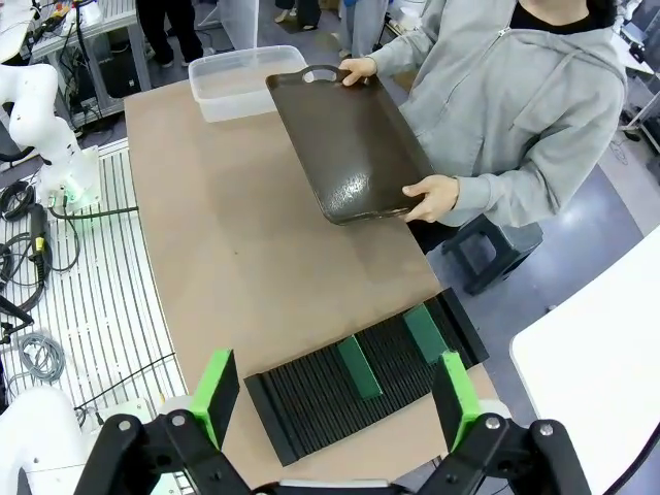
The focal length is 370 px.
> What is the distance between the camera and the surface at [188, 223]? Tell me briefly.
The camera is 79.9 cm from the surface at [188, 223].
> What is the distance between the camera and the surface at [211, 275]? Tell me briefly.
The camera is 75.7 cm from the surface at [211, 275].
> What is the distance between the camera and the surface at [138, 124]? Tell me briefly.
The camera is 90.0 cm from the surface at [138, 124].
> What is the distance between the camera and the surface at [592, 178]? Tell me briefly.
The camera is 247.6 cm from the surface at [592, 178].
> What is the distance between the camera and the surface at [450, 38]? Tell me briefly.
The camera is 65.0 cm from the surface at [450, 38].
